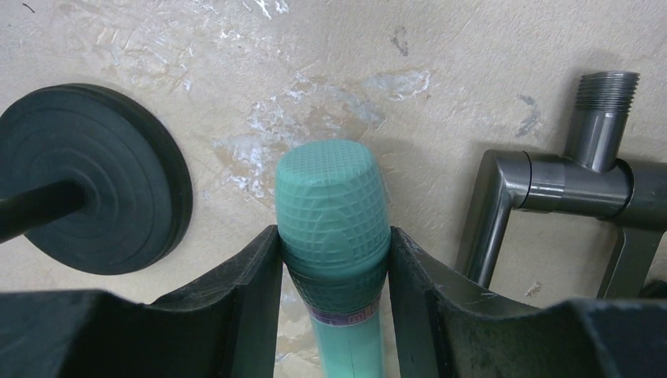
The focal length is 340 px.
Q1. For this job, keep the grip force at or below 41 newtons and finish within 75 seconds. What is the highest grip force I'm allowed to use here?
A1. The highest grip force allowed is 41 newtons.

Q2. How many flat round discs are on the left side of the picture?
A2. Just one.

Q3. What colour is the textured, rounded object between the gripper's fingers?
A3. It is teal green.

Q4. Distance of the grey metal bar at (550, 189) from the lens, in inches?
A4. 5.7 in

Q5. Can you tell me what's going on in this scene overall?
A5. A gripper reaches in from the bottom of the view, with a long object with a textured, rounded end between its fingers. A flat round disc with a rod lies to the left, and a metal fitting with a threaded end lies to the right. Everything is on a pale, scuffed surface with worn patches.

